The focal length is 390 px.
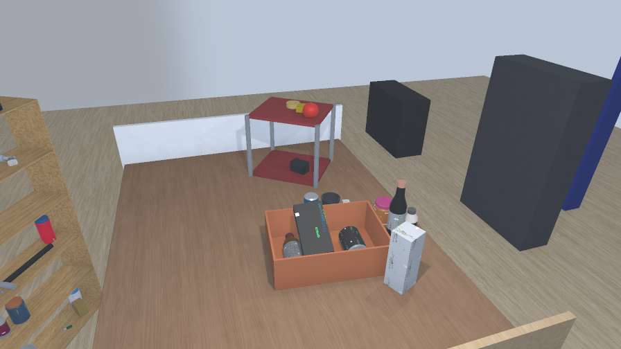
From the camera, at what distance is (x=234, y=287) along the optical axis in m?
1.212

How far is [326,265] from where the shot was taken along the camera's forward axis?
1194 mm

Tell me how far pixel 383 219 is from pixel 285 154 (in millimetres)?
707

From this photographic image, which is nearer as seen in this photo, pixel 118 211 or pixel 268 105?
pixel 118 211

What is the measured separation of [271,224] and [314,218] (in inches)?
7.39

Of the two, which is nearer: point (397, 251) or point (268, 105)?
point (397, 251)

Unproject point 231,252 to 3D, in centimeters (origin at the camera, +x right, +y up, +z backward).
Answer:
(-27.4, -26.9, -135.1)

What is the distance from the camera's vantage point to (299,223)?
1270mm

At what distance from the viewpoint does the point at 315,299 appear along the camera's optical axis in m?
1.174

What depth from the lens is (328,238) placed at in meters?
1.243

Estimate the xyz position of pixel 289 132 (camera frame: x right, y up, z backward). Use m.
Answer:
(-0.113, 0.223, -2.084)

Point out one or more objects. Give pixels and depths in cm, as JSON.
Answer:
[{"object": "block", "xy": [299, 166], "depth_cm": 179.6}, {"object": "can", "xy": [351, 238], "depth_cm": 131.1}, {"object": "bottle", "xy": [397, 208], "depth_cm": 135.6}, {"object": "box", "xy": [312, 228], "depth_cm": 126.0}]

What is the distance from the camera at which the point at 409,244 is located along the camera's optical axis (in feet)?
3.610

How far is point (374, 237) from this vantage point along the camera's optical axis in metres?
1.380

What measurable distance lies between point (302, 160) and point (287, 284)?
741mm

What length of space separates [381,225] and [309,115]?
581 millimetres

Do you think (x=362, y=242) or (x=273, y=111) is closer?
(x=362, y=242)

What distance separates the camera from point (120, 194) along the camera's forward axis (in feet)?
5.425
